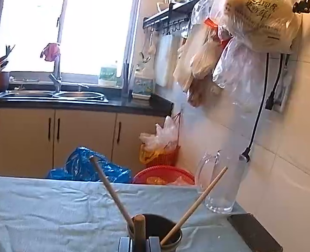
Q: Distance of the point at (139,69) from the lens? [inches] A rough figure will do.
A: Looks like 78 in.
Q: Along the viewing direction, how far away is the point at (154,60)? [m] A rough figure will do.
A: The point at (154,60) sits about 1.98 m away.
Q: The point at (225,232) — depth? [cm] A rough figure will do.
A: I'd estimate 57 cm.
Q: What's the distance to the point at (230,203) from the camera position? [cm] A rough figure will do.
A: About 66 cm from the camera.
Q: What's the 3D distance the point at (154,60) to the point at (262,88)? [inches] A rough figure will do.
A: Approximately 50 in.
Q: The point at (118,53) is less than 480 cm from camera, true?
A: yes
